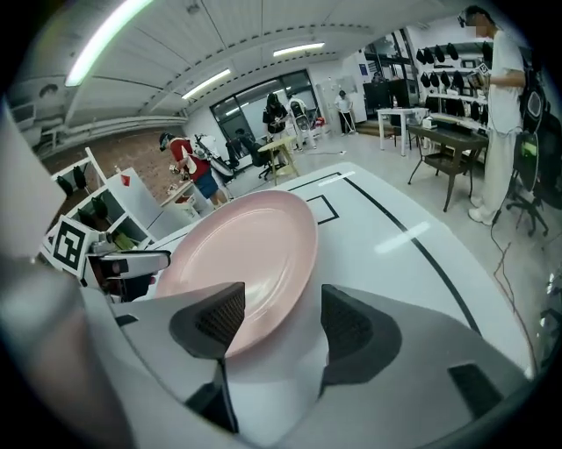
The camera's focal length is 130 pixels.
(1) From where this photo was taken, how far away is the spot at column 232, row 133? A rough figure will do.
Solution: ~4.2 m
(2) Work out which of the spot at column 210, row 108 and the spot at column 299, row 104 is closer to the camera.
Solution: The spot at column 299, row 104
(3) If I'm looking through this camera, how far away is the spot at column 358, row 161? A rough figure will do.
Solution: ~2.0 m
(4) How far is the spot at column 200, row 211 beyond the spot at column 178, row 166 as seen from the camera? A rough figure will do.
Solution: ~1.5 m
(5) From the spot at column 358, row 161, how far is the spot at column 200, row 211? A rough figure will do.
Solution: ~3.5 m
